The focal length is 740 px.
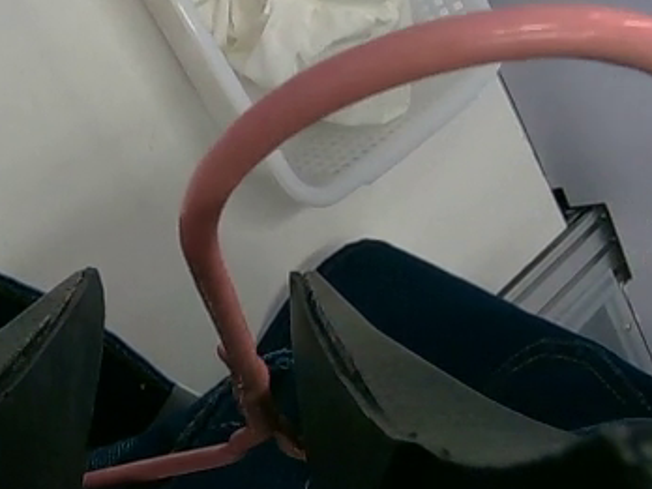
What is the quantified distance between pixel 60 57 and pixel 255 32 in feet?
0.48

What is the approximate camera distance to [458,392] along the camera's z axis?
90mm

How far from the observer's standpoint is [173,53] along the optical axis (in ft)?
1.87

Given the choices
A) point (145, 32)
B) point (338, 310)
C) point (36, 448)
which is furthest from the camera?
point (145, 32)

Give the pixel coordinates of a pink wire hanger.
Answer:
[469, 45]

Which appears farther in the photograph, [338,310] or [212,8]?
[212,8]

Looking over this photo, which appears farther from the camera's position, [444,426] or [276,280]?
[276,280]

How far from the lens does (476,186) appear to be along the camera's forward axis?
2.523 feet

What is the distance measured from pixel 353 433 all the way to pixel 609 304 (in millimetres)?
856

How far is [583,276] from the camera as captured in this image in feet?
2.81

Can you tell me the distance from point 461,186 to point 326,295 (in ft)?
2.12

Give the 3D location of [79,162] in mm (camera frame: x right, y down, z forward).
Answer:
(-180, -60, 520)

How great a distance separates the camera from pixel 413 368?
0.320 ft

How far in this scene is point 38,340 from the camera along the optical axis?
0.10 meters

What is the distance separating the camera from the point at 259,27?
49.8 cm

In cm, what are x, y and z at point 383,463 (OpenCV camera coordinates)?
(0.5, 1.8, 6.3)

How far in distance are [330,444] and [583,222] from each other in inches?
32.27

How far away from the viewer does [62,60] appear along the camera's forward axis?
1.697 feet
